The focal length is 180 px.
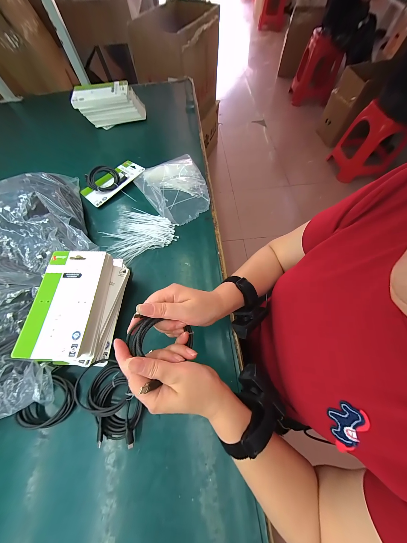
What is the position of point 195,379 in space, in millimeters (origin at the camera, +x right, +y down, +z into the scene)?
(-9, 119, 198)

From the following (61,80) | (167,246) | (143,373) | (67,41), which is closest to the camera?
(143,373)

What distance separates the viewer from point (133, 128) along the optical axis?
65.4 centimetres

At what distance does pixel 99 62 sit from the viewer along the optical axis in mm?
1516

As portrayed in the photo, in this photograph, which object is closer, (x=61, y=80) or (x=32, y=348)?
(x=32, y=348)

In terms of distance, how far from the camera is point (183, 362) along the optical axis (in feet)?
0.701

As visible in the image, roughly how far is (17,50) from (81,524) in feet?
5.611

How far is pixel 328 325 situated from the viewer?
0.214 metres

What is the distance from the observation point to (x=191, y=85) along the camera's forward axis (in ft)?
2.449

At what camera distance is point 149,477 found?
0.274 meters

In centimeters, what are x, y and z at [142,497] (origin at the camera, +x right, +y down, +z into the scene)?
(-9.1, 33.5, 26.5)

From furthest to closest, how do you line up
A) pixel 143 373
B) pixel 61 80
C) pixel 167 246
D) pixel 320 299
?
pixel 61 80
pixel 167 246
pixel 320 299
pixel 143 373

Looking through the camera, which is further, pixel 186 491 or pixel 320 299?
pixel 186 491

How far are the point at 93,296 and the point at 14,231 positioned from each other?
9.35 inches

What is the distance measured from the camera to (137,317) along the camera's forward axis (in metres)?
0.230

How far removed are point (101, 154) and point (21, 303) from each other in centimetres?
63.1

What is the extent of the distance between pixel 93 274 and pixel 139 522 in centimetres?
37.2

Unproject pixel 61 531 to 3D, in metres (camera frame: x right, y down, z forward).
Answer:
(-0.203, 0.371, 0.256)

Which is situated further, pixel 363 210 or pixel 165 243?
pixel 165 243

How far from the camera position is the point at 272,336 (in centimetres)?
33.0

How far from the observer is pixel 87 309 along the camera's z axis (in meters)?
0.291

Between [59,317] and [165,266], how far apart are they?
0.698 feet

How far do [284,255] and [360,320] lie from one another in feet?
0.582
